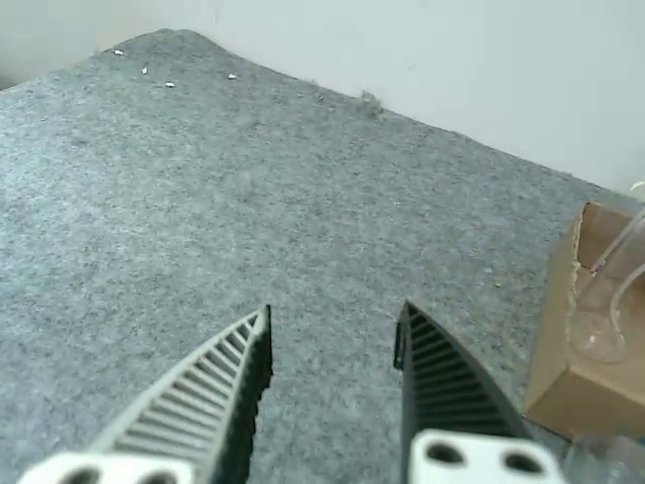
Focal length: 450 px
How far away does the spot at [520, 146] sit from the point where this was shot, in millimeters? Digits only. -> 445
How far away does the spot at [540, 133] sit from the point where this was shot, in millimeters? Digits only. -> 430
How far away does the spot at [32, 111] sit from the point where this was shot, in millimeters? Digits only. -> 398
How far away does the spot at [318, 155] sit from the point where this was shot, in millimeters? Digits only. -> 405
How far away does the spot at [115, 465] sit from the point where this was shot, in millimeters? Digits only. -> 71
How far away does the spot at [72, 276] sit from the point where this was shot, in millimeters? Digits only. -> 277
